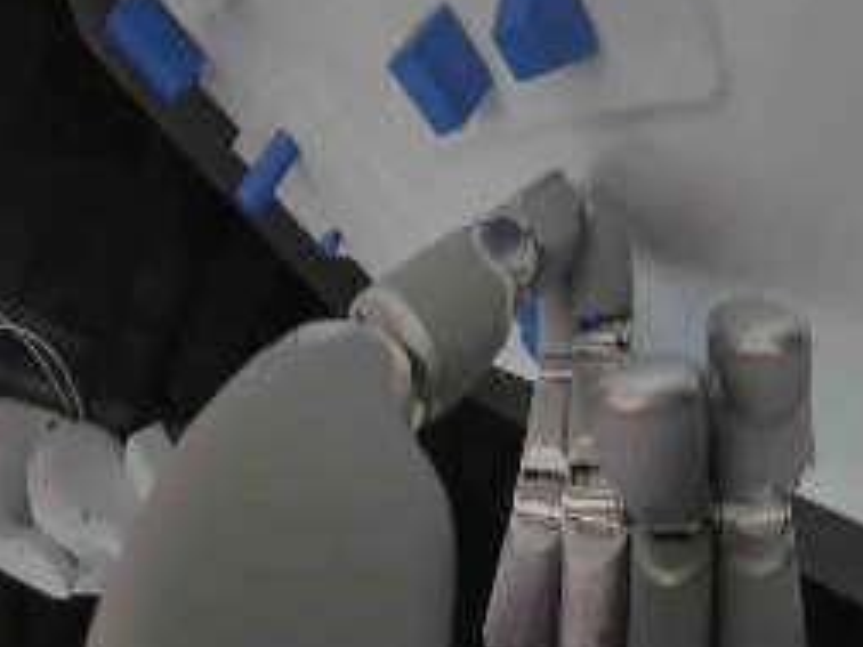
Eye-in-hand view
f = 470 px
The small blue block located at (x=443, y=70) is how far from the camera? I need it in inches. Approx. 3.9 in
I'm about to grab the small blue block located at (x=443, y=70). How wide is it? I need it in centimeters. Approx. 1.7 cm
